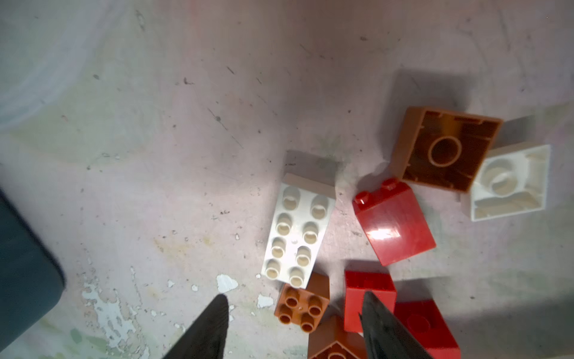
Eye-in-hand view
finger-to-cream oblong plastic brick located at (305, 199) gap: 49 mm
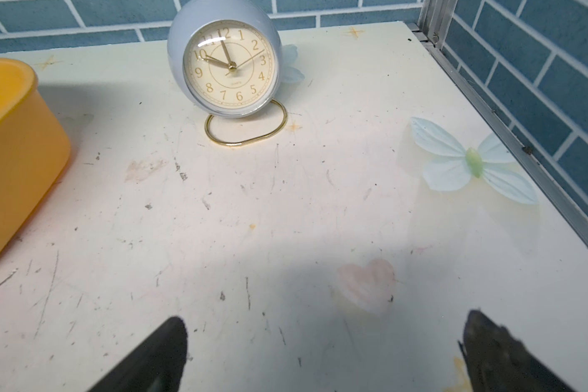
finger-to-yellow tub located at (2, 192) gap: 216 mm
